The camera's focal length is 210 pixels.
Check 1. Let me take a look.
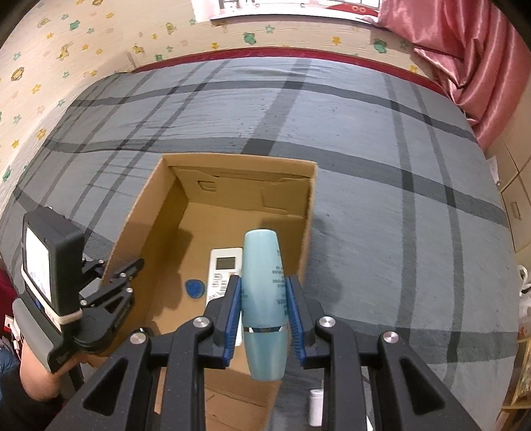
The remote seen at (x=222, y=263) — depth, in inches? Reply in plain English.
The distance from the camera to the remote seen at (x=222, y=263) comes out to 11.1 inches.
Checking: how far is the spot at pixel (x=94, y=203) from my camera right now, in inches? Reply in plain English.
The distance from the camera to the spot at pixel (x=94, y=203) is 15.5 inches.
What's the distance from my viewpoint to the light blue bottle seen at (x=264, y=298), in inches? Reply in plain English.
In this image, the depth of the light blue bottle seen at (x=264, y=298) is roughly 4.0 inches.
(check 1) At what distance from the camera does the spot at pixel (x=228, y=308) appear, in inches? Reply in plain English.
The distance between the lens and the spot at pixel (x=228, y=308) is 3.4 inches.
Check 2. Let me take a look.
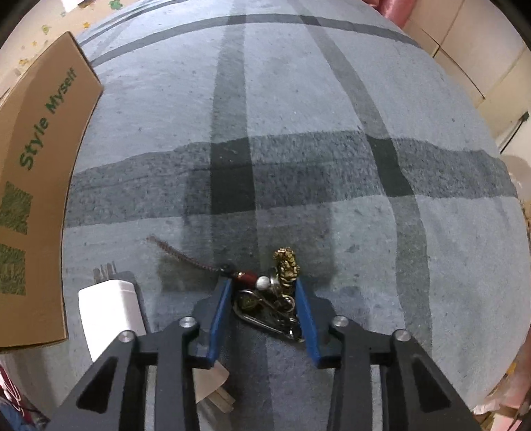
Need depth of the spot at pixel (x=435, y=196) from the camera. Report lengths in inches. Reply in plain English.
The distance from the camera to the spot at pixel (x=435, y=196) comes out to 5.1 inches.
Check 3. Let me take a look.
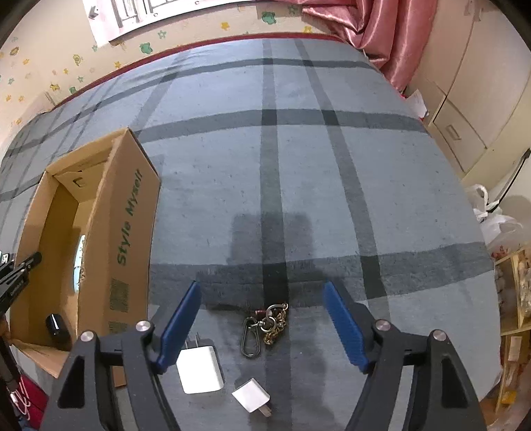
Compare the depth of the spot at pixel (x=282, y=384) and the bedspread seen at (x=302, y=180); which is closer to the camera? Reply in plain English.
Of the spot at pixel (x=282, y=384) and the bedspread seen at (x=302, y=180), the lower depth value goes to the spot at pixel (x=282, y=384).
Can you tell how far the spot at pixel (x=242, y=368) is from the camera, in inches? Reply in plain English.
In this image, the depth of the spot at pixel (x=242, y=368) is roughly 7.1 inches.
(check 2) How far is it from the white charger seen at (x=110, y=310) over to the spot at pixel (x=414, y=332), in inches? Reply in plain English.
The direct distance between the white charger seen at (x=110, y=310) and the spot at pixel (x=414, y=332) works out to 7.4 inches.
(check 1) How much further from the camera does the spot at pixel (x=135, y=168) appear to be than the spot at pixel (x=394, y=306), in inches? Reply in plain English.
The depth offset of the spot at pixel (x=135, y=168) relative to the spot at pixel (x=394, y=306) is 7.9 inches.
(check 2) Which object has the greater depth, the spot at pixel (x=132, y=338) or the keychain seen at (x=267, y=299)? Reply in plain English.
Comparing the keychain seen at (x=267, y=299) and the spot at pixel (x=132, y=338), the more distant object is the keychain seen at (x=267, y=299).
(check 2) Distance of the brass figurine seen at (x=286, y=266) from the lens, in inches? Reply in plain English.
Relative to the camera, the brass figurine seen at (x=286, y=266) sits at a depth of 4.5 inches.
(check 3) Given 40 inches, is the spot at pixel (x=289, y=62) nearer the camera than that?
Yep.
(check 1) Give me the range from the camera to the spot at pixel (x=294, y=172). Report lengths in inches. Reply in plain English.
Along the camera's viewing axis, the spot at pixel (x=294, y=172) is 9.6 inches out.
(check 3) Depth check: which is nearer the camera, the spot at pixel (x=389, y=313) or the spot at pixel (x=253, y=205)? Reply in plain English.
Between the spot at pixel (x=389, y=313) and the spot at pixel (x=253, y=205), the one that comes first in depth is the spot at pixel (x=389, y=313).
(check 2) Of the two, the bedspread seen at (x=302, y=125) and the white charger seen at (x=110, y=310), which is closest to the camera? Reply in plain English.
Looking at the bedspread seen at (x=302, y=125) and the white charger seen at (x=110, y=310), what sits nearer the lens is the white charger.
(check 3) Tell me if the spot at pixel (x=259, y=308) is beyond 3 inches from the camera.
Yep.
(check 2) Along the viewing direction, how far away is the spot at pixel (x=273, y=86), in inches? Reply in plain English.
The camera sees the spot at pixel (x=273, y=86) at a depth of 6.4 inches.
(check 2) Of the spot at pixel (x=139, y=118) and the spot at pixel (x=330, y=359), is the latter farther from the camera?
Nope.
